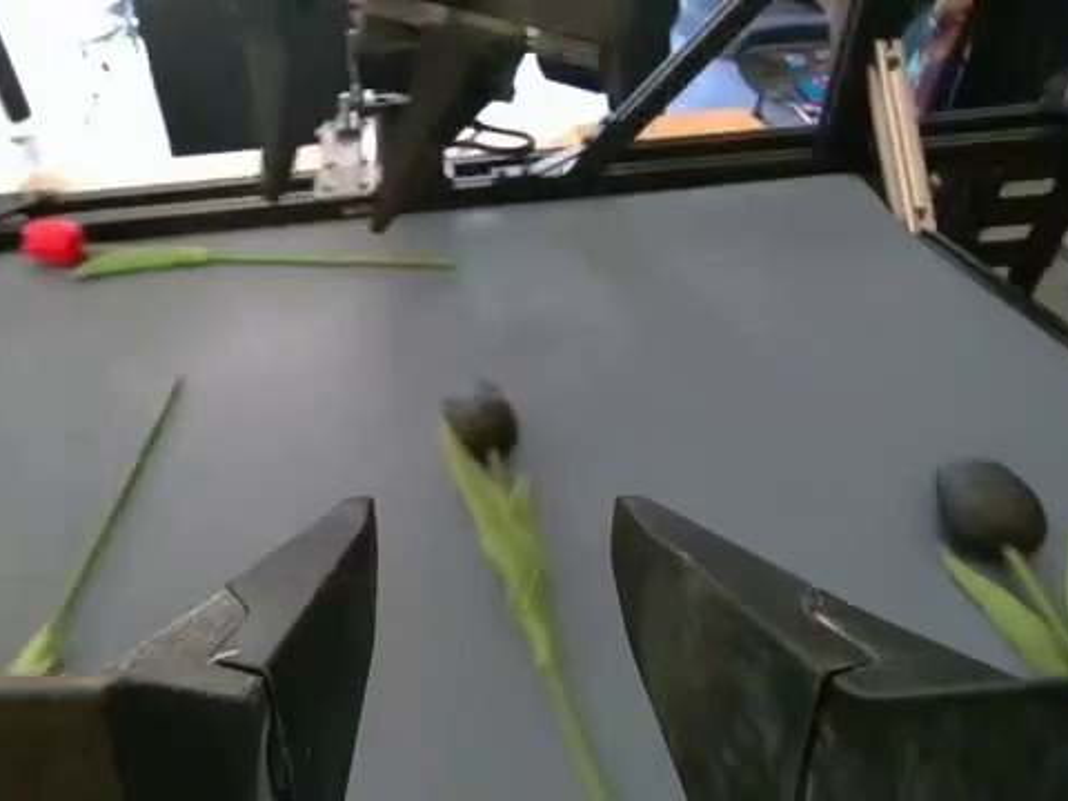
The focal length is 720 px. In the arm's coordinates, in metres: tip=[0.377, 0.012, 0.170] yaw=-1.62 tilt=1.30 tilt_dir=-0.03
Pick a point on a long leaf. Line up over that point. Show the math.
Long leaf: pixel (1026, 633)
Where the gripper would land: below the image
Error right in the image ≈ 0.209 m
Error up in the image ≈ 0.095 m
Image right, in the arm's axes = (cos(yaw), sin(yaw)) = (cos(-1.62), sin(-1.62)) = (-0.049, -0.999)
Image up, in the arm's axes = (-sin(yaw), cos(yaw)) = (0.999, -0.049)
Move = error right · image right + error up · image up = 0.209 · (-0.049, -0.999) + 0.095 · (0.999, -0.049) = (0.085, -0.213) m
Goal = tip + move = (0.377, 0.012) + (0.085, -0.213) = (0.462, -0.201) m
Length of the move = √(0.085² + (-0.213)²) = 0.229 m
Lined up already (within 0.02 m)? 0.229 ≥ 0.02, so no
